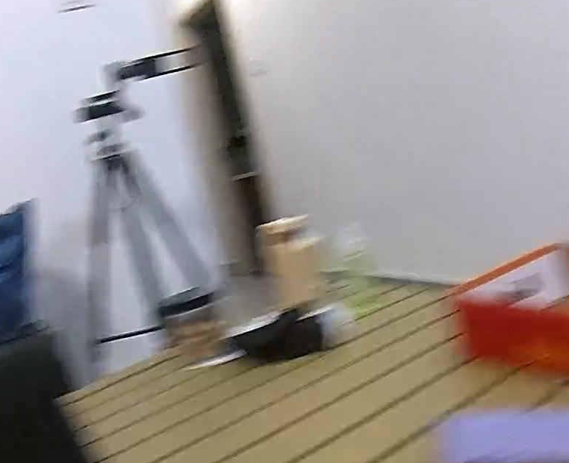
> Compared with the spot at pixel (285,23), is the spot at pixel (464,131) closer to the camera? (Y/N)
Y.
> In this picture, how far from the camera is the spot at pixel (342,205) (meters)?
Estimated at 2.81 meters.
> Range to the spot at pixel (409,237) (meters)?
Looks like 2.42 meters.
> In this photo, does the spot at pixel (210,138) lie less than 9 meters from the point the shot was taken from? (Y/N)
Y.
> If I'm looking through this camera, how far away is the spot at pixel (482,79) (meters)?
1.87 meters or so.
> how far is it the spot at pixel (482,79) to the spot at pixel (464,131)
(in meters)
Approximately 0.23 meters.
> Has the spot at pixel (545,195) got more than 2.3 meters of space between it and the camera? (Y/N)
N.
